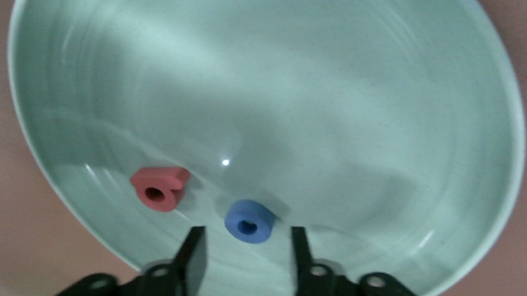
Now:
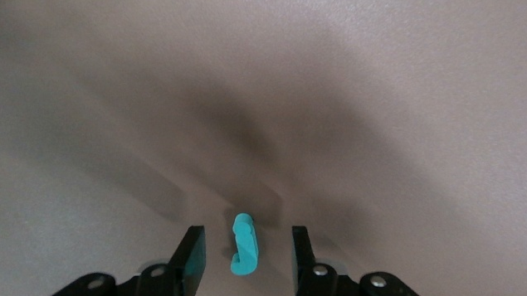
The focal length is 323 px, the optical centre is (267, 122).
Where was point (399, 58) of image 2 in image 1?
out of view
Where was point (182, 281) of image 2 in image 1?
on the gripper
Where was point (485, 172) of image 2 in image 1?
out of view
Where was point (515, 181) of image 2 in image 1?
out of view
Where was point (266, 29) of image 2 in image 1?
out of view
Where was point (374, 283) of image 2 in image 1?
on the gripper
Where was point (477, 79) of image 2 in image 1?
out of view
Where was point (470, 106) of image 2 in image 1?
out of view
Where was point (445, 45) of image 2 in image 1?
out of view
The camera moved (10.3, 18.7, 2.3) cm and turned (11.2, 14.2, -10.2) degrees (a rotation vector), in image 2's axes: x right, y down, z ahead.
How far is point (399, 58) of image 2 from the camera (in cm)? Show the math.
In image 1: out of view, so can't triangulate
Depth: about 14.1 cm
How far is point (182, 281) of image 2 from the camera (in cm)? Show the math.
In image 1: it moves with the camera, so can't triangulate
Depth: about 12.2 cm
